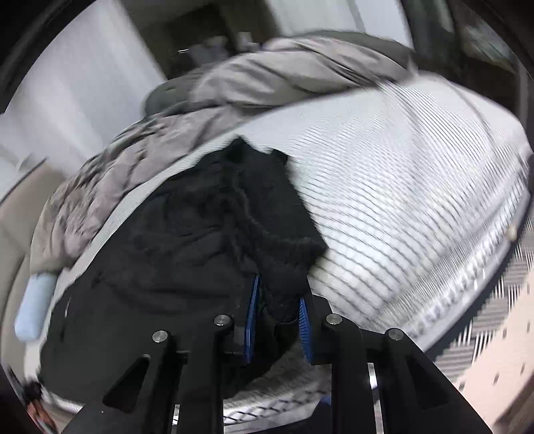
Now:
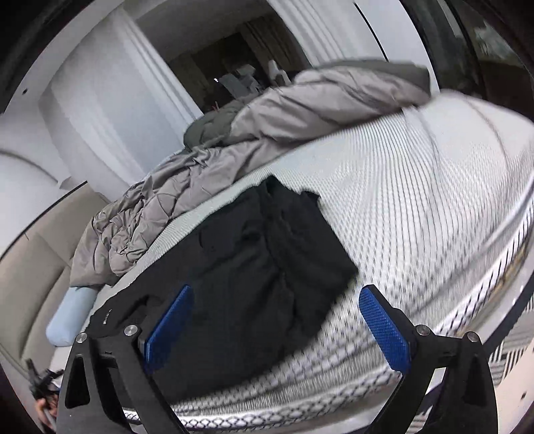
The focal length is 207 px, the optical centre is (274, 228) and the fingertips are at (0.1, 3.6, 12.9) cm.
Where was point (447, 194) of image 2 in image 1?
[432, 169]
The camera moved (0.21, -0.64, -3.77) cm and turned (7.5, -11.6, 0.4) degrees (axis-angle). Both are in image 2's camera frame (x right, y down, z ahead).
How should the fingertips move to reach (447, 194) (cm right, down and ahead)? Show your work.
In image 1: (432, 169)
Lens distortion: too large to triangulate
Estimated depth ≈ 17.7 cm
Right of the camera ≈ 20.5 cm
Down from the camera ≈ -4.1 cm
From the fingertips = (right, down, depth) - fingertips = (20.5, -4.1, 17.7) - (0.1, 3.6, 12.9) = (20.4, -7.7, 4.8) cm
Is that point where the fingertips would close? no
